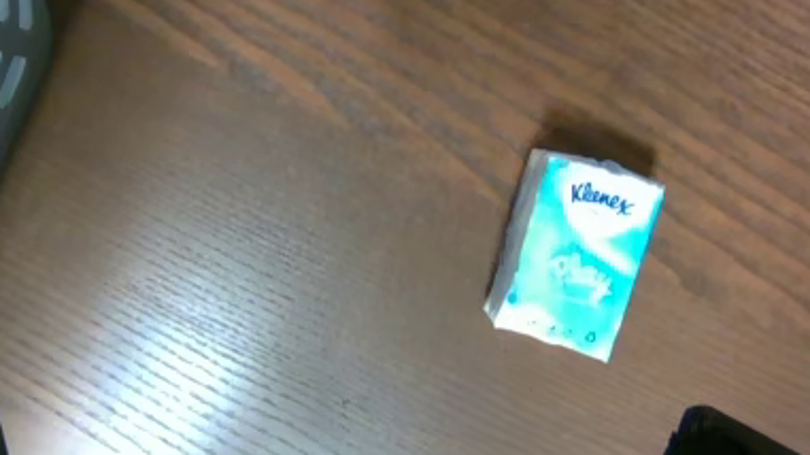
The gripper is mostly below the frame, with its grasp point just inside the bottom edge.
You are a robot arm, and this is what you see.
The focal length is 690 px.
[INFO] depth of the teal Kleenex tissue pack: 27.2cm
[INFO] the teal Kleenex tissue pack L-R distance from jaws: right by 10.1cm
